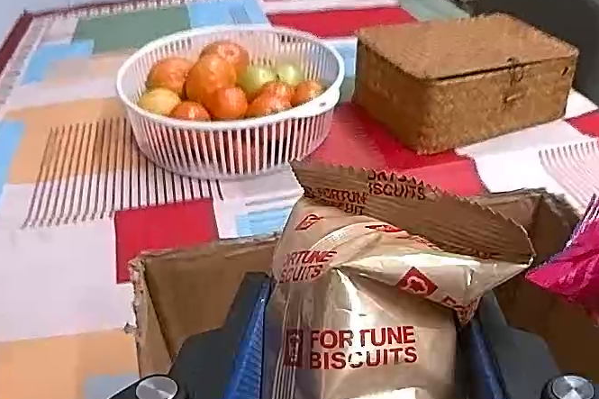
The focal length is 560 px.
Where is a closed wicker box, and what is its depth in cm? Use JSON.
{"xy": [464, 78], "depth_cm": 57.8}
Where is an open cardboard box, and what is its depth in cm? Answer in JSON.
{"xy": [188, 300], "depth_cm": 26.3}
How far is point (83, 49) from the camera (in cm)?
82.2
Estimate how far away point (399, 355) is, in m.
0.09
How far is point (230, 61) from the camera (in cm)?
64.4
